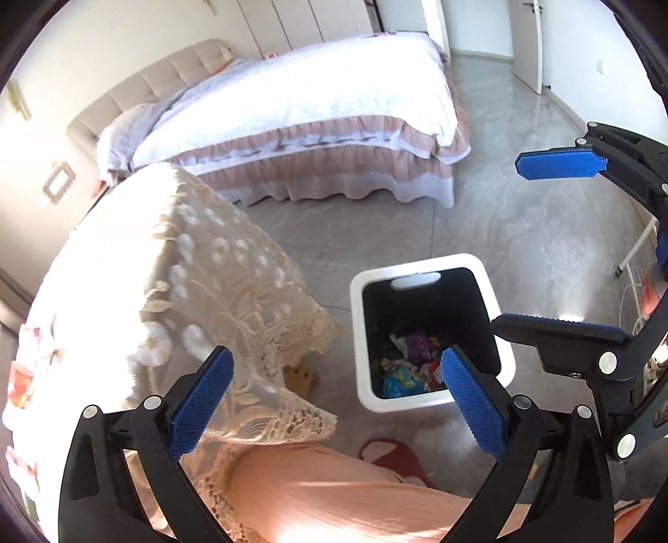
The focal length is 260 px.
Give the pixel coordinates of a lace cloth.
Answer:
[175, 267]

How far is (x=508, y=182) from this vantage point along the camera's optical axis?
2.528 feet

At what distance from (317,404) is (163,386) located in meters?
0.524

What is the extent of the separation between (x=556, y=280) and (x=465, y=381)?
0.745m

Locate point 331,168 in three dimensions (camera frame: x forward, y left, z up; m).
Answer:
(0.794, 0.012, 0.367)

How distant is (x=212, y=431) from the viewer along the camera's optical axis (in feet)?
0.359

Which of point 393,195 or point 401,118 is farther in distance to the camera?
point 393,195

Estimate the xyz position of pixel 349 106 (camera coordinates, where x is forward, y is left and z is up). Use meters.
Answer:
(0.567, -0.039, 0.456)

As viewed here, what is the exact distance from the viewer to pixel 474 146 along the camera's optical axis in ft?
3.045

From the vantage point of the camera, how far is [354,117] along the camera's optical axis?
1.929 ft

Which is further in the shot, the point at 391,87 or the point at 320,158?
the point at 320,158

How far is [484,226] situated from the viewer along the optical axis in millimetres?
704

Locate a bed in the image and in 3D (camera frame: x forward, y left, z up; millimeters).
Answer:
[317, 109], at (602, 47, 474)

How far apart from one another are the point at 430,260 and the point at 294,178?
68.2 cm

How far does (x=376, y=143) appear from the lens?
0.650 metres

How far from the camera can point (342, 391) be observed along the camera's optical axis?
567 mm

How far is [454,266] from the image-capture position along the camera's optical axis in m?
0.354

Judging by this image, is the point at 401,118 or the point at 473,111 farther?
the point at 473,111
